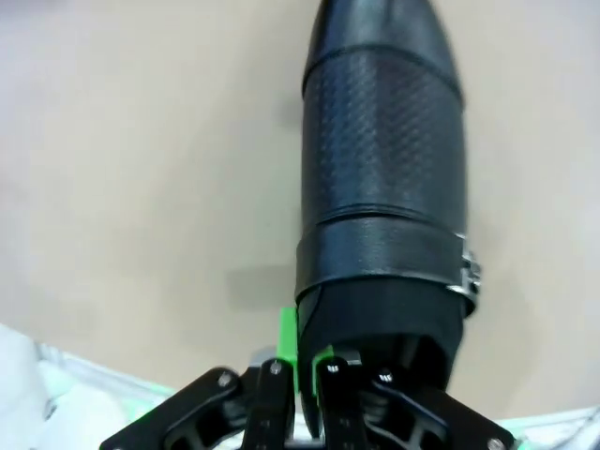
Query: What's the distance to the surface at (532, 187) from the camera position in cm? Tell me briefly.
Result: The depth of the surface at (532, 187) is 18.1 cm.
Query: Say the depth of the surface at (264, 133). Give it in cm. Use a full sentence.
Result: Measured from the camera, the surface at (264, 133) is 18.9 cm away.
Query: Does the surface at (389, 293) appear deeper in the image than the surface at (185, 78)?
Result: No.
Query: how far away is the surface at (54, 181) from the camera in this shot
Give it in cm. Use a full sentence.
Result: The distance from the camera to the surface at (54, 181) is 20.8 cm.
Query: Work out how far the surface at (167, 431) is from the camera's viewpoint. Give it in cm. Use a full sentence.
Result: The camera's distance to the surface at (167, 431) comes out to 7.6 cm.
